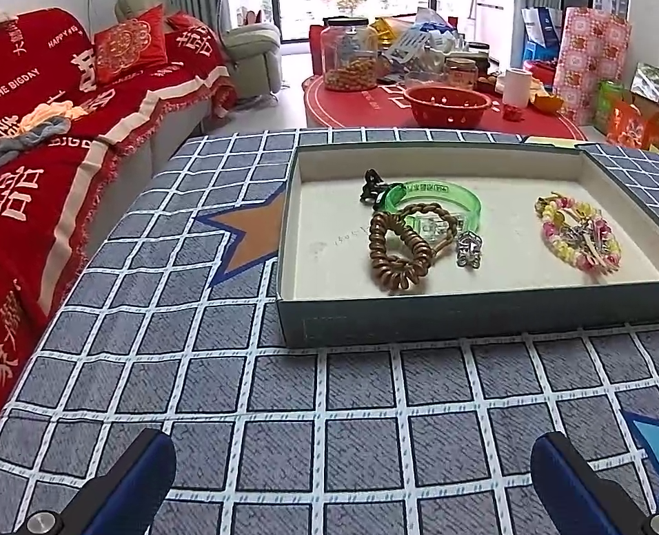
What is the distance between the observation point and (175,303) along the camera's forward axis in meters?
0.273

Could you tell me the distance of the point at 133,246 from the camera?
33.1 centimetres

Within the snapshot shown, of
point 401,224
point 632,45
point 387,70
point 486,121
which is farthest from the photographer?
point 632,45

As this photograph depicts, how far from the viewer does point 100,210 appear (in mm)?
1005

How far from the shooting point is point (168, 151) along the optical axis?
160.2 cm

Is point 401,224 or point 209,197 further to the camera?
point 209,197

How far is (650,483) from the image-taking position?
0.466 ft

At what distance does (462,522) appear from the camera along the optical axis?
147 mm

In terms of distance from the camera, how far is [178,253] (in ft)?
1.051

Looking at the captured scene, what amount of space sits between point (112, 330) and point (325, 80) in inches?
43.17

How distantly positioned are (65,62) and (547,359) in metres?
2.188

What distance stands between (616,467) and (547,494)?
116mm

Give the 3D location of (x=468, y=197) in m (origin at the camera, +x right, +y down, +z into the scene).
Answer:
(0.110, -0.058, 0.324)

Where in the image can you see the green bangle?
(440, 196)

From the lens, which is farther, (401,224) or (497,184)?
(497,184)

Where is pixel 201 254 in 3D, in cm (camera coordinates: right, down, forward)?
(-9.7, -1.1, 31.4)

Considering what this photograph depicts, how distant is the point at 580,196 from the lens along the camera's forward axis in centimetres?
36.0

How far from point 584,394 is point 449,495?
97 millimetres
